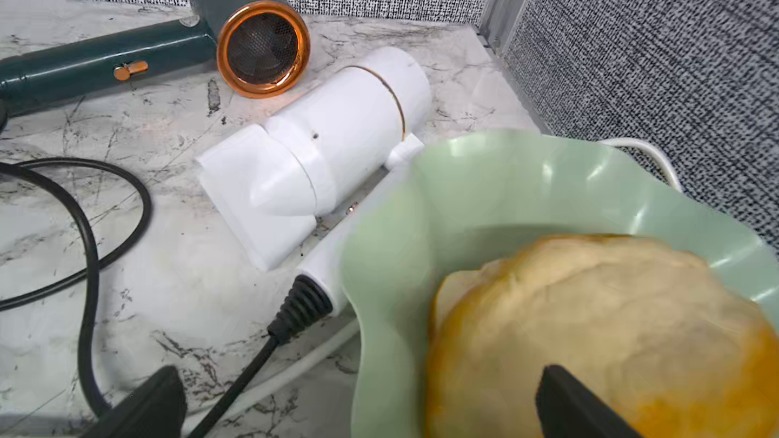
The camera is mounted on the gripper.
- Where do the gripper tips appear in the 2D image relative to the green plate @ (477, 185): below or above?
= below
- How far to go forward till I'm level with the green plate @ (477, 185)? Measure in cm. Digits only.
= 13.6
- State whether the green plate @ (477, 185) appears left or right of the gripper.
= right
